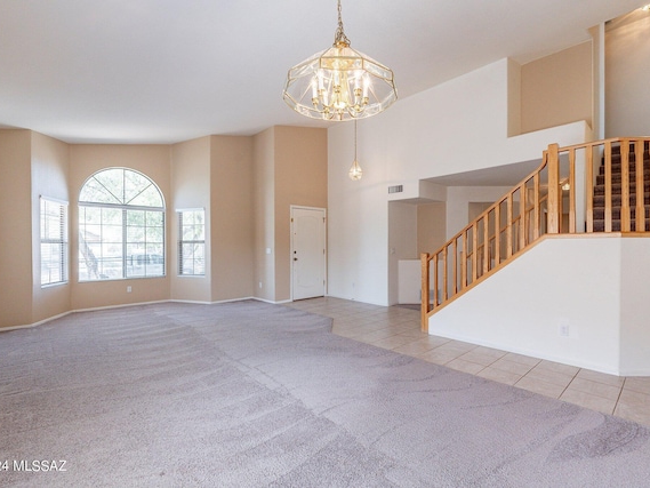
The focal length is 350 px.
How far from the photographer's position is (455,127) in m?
5.42

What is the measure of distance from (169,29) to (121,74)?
1.21 meters

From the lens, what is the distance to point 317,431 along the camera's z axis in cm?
237

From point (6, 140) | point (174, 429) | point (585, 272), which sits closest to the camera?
point (174, 429)

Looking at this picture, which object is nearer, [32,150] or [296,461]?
[296,461]

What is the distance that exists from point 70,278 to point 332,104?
261 inches

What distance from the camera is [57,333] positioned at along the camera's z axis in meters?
5.18

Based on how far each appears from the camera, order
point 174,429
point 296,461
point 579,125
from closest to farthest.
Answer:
1. point 296,461
2. point 174,429
3. point 579,125

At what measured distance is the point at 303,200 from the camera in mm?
7516

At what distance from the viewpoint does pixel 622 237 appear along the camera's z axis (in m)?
3.24

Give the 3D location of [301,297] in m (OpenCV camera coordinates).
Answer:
(-0.51, 1.15, 7.48)

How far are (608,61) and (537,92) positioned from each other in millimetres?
2818

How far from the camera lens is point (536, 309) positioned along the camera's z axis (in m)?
3.77

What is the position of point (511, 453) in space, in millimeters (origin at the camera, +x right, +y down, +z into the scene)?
(1133, 1270, 2088)

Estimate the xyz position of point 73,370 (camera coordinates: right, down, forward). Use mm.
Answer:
(-2591, 1310, 3650)

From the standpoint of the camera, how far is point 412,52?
4.39 metres

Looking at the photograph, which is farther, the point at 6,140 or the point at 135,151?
the point at 135,151

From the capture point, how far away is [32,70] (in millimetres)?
4006

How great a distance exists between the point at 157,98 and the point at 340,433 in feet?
16.4

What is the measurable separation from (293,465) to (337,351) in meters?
2.11

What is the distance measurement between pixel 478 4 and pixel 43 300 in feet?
24.6

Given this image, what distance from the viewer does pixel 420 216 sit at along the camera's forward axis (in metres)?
7.34
